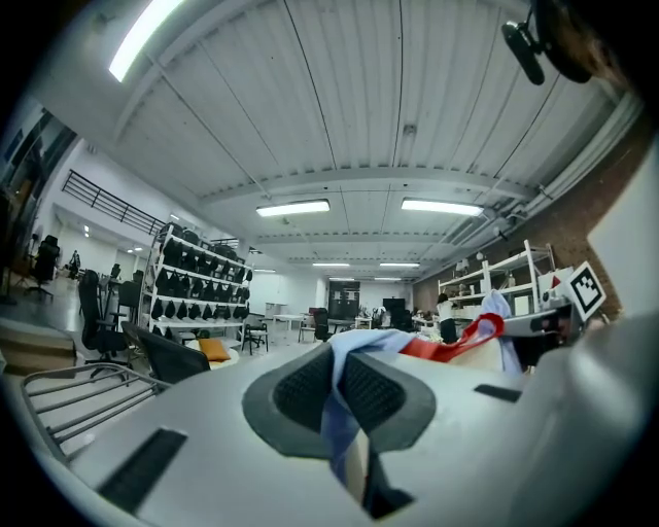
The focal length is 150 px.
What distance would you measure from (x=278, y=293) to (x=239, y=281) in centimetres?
207.7

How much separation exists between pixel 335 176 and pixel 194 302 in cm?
285.9

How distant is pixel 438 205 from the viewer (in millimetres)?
1761

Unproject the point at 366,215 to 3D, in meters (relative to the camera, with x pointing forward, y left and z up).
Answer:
(2.951, -0.668, 0.991)

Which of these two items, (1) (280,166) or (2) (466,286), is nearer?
(1) (280,166)

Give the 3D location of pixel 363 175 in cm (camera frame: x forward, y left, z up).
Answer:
(177.6, -40.0, 114.0)

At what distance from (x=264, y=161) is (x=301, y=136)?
0.66 m

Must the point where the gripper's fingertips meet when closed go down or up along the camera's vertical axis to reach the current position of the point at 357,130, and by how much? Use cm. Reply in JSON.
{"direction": "up", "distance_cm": 148.5}

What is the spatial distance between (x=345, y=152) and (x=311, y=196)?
972mm

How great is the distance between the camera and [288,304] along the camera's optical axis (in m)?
4.99

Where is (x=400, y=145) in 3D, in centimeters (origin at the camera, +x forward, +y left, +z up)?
(141.3, -76.6, 136.1)

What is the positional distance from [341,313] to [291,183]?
15.147 ft

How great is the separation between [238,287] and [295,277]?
2264mm

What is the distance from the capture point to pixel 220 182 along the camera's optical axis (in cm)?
208.1

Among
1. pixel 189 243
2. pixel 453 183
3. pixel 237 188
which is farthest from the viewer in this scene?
pixel 237 188

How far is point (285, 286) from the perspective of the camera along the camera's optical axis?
5.12m

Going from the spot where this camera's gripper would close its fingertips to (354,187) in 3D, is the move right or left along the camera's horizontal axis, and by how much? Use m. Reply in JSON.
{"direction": "right", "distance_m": 0.334}

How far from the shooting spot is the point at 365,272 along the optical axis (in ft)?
17.32

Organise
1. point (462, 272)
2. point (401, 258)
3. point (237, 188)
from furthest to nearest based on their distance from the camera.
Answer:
point (401, 258) > point (462, 272) > point (237, 188)

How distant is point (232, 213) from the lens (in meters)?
2.97

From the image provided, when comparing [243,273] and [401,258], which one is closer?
[243,273]

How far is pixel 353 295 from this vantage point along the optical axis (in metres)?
5.55

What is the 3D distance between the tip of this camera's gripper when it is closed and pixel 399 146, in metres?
2.06

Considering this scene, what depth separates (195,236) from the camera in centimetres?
211.8

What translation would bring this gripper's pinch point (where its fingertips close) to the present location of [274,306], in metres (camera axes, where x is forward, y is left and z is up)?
(4.901, 1.985, -1.343)

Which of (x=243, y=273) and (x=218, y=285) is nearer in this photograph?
(x=218, y=285)

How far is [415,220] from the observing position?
290.9 cm
